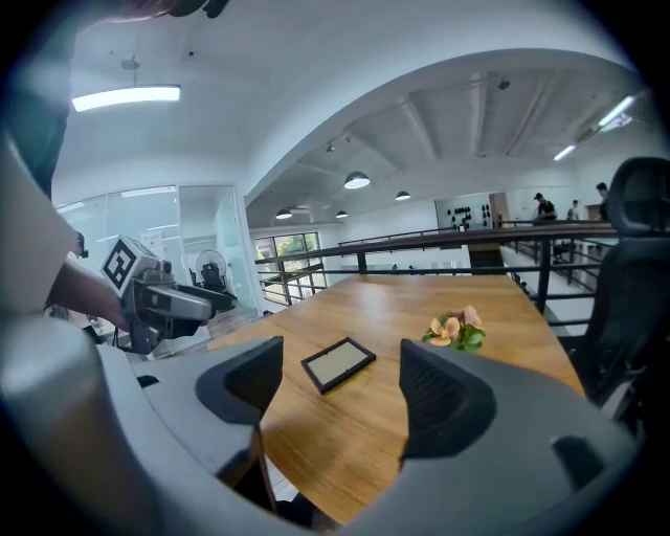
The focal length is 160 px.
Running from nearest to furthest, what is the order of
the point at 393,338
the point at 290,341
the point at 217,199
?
the point at 393,338 < the point at 290,341 < the point at 217,199

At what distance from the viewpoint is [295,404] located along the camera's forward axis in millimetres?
242

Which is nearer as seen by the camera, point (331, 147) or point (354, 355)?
point (354, 355)

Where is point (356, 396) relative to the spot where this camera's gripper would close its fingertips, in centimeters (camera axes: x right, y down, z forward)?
(4.3, 20.1, 14.2)

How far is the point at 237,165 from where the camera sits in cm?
221.2

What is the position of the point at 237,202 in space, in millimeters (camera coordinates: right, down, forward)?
(-1668, -1014, 2277)

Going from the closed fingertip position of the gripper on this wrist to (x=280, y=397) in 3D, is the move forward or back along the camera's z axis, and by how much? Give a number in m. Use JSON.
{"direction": "forward", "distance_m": 0.154}

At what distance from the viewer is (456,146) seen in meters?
3.261

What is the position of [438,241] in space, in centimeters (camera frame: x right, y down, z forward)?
(61.5, -13.6, 86.9)

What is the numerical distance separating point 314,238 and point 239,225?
13.107ft

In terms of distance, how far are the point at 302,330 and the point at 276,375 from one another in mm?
491

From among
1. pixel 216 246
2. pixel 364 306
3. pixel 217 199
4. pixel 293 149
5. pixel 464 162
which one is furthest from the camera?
pixel 464 162

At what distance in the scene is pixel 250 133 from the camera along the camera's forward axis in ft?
6.677

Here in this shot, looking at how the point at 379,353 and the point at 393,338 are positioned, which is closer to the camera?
the point at 379,353

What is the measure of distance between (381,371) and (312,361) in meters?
0.167

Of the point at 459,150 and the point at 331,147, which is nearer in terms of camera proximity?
the point at 331,147

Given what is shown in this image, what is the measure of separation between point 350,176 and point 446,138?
319.6 cm

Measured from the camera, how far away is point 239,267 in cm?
261.6

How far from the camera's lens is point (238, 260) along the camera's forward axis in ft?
8.459

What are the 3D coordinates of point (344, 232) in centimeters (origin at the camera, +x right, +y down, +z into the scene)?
(31.1, -128.2, 652.7)

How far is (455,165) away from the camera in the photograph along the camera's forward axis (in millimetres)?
3860

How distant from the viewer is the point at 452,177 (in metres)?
4.131

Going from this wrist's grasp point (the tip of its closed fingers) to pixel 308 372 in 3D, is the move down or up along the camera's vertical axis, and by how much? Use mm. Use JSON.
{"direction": "down", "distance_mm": 198}

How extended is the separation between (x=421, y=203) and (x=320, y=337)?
6.146 m

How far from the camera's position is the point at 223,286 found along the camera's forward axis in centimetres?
334.9

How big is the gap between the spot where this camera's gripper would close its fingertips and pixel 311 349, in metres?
0.369

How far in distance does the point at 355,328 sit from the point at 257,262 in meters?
2.500
